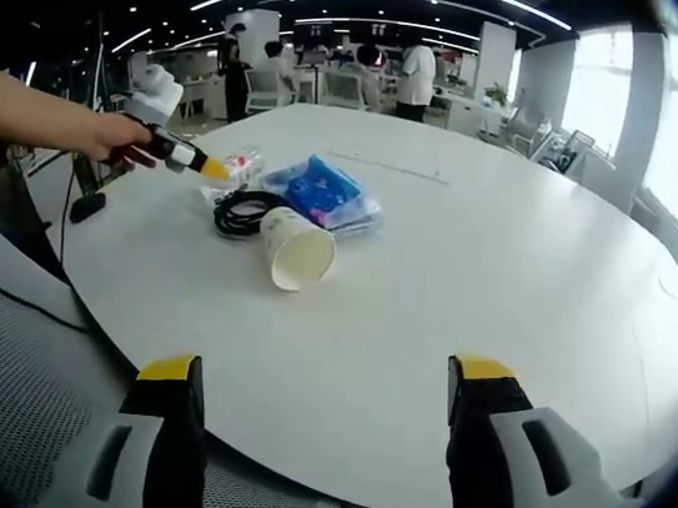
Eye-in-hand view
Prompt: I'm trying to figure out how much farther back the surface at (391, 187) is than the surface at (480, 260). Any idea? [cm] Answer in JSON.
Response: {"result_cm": 14}

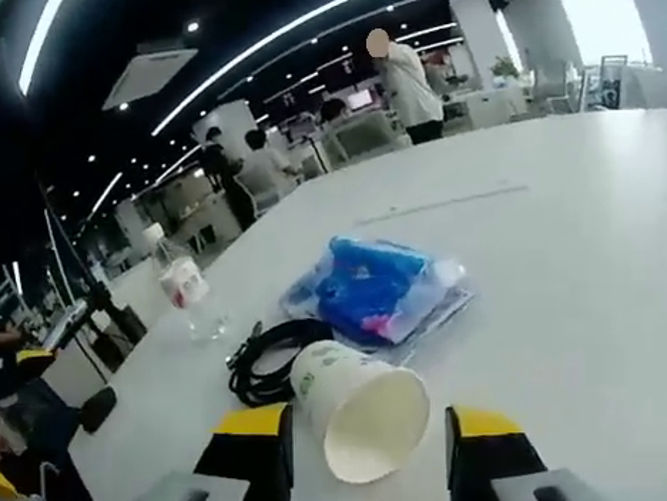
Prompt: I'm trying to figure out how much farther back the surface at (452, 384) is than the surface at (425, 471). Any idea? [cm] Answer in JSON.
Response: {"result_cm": 5}

